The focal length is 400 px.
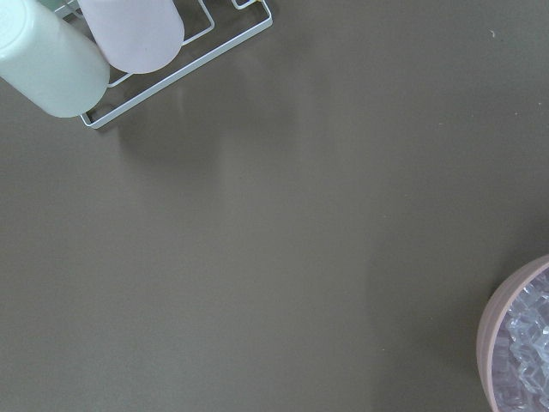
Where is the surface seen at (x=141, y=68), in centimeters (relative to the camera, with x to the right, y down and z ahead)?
(-11.2, -11.8, 33.6)

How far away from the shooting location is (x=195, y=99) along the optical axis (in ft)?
1.401

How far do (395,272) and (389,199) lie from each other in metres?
0.075

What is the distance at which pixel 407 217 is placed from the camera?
408 millimetres

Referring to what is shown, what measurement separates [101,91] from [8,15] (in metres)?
0.087

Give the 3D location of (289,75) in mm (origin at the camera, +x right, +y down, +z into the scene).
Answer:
(15, -139, 419)

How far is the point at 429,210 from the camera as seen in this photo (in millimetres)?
406

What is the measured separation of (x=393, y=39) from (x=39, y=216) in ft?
1.389

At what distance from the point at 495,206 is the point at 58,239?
0.461 meters

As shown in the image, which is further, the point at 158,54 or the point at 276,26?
the point at 276,26

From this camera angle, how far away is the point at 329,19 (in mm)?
416

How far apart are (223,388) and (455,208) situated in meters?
0.305

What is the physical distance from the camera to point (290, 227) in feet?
1.369

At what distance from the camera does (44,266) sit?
1.436ft

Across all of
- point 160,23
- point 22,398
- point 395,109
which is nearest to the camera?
point 160,23

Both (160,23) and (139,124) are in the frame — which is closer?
(160,23)

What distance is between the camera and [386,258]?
40.9cm

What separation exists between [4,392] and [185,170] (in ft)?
1.051

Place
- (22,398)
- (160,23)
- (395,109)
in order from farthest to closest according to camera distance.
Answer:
(22,398) > (395,109) > (160,23)

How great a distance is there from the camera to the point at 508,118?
1.315ft

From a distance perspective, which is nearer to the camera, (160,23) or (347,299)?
(160,23)

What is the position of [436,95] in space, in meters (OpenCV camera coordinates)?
(0.164, -0.115, 0.407)

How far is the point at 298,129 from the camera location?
1.371 ft
